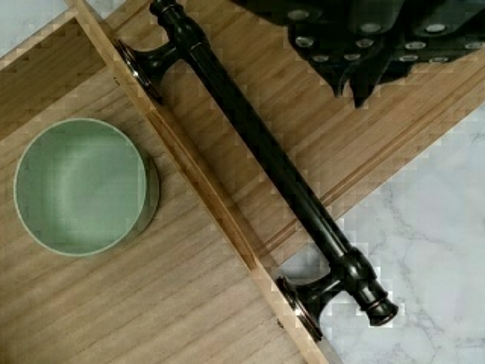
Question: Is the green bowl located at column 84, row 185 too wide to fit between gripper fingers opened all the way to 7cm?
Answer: yes

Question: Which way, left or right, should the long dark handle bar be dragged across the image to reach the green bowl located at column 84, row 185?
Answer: left

